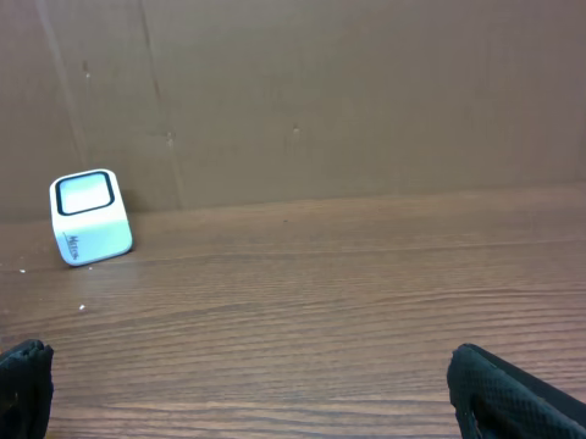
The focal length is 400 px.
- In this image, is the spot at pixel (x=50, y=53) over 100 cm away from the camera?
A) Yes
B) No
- B) No
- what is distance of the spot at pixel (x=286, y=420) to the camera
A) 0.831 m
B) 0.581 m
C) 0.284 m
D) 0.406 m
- C) 0.284 m
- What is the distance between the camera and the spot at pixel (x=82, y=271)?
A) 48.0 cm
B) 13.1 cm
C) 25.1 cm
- A) 48.0 cm
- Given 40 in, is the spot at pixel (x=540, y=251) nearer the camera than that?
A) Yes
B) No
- A) Yes
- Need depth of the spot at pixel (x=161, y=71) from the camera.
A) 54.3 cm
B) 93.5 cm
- A) 54.3 cm
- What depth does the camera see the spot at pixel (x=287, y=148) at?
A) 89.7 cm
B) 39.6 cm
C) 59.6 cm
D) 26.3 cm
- C) 59.6 cm
